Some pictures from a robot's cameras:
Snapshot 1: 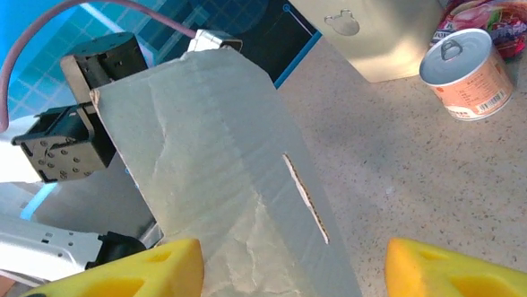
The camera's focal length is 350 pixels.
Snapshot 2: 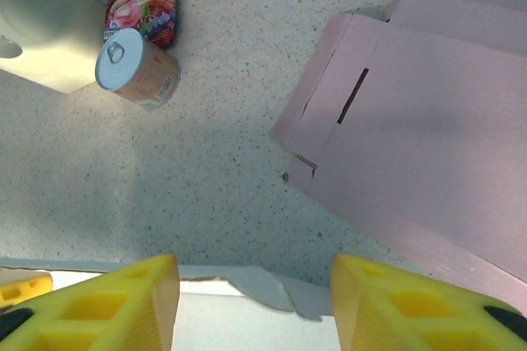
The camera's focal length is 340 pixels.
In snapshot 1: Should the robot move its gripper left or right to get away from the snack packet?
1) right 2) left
2
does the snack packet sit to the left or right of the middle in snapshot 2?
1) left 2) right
1
